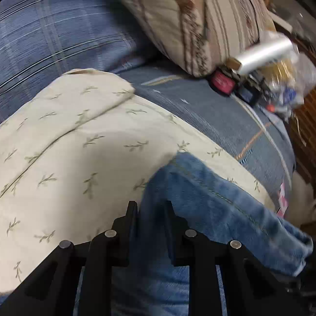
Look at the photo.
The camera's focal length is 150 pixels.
Quick one: depth of the cream leaf-print cloth at (56, 151)?
a) 134 millimeters
b) 70 millimeters
=> a) 134 millimeters
Quick one: depth of point (233, 198)?
a) 86 millimeters
b) 126 millimeters
=> b) 126 millimeters
Quick one: depth of point (31, 178)?
a) 116 millimeters
b) 208 millimeters
=> a) 116 millimeters
